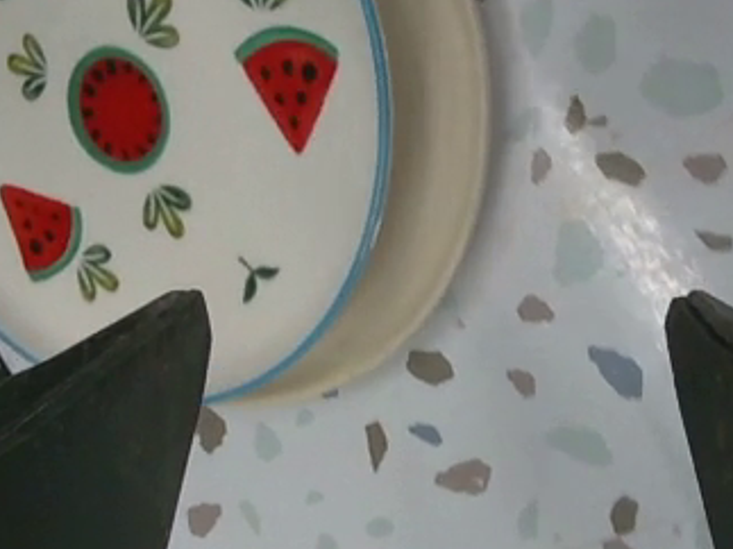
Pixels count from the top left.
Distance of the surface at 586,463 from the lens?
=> around 28cm
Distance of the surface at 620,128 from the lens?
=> around 24cm
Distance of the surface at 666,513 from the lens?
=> around 27cm
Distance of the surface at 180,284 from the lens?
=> around 30cm
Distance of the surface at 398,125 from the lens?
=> around 26cm
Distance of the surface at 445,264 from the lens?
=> around 26cm
